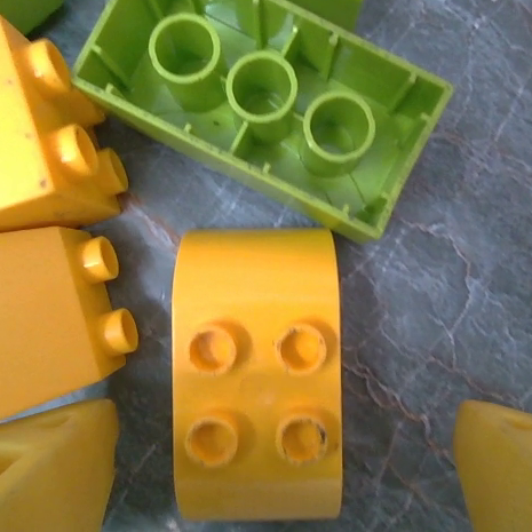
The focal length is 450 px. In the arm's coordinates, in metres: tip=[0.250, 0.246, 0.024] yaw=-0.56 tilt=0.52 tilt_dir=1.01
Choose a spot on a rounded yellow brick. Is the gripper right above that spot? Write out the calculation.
Rounded yellow brick: at (256, 383)
Where the gripper would land: (287, 422)
Gap right in the picture ≈ -0.006 m
Gap up in the picture ≈ 0.011 m
Picture right, in the arm's axes = (cos(yaw), sin(yaw)) = (cos(-0.56), sin(-0.56)) = (0.847, -0.531)
Picture up, in the arm's axes = (-sin(yaw), cos(yaw)) = (0.531, 0.847)
Move = gap right × picture right + gap up × picture up = -0.006 × (0.847, -0.531) + 0.011 × (0.531, 0.847) = (0.001, 0.013) m
Target = tip + move = (0.250, 0.246) + (0.001, 0.013) = (0.251, 0.259) m
Length of the move = √(0.001² + 0.013²) = 0.013 m
Lined up (within 0.02 m)? 0.013 < 0.02, so yes
